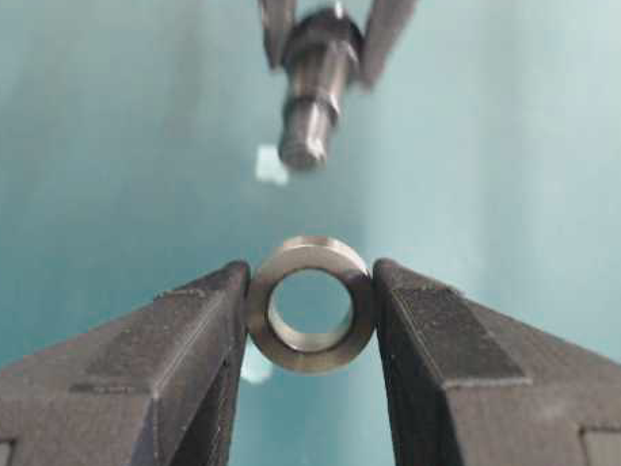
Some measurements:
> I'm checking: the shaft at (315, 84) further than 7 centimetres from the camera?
Yep.
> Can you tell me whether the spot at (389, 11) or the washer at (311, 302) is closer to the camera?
spot at (389, 11)
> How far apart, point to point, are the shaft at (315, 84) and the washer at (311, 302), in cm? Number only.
8
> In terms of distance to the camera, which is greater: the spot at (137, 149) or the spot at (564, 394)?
spot at (137, 149)
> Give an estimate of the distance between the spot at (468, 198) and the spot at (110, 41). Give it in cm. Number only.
11
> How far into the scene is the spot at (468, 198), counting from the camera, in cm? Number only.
24
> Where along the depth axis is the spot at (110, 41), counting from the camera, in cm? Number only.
26
